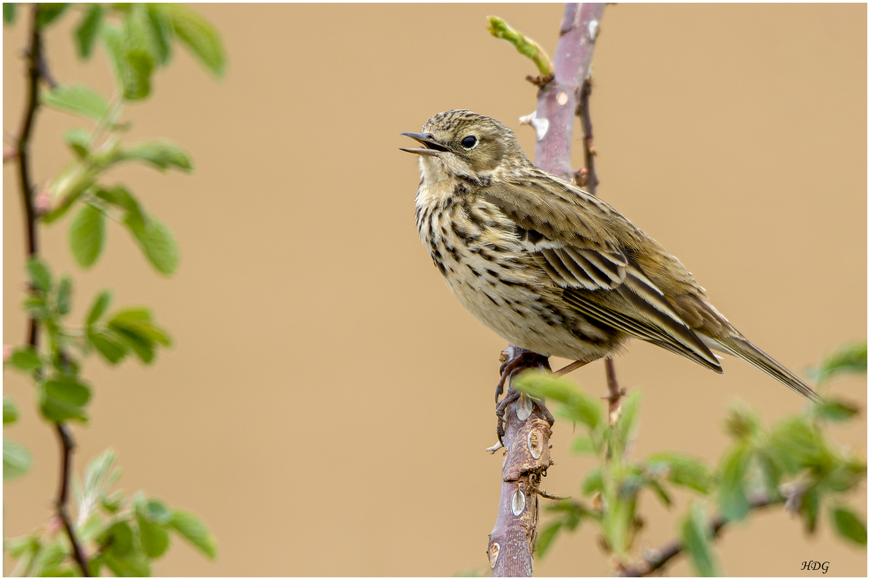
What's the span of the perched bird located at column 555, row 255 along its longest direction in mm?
Approx. 141 millimeters

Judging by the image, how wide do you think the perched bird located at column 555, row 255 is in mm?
Approx. 49 millimeters

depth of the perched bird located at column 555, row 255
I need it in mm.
Approx. 350 millimeters

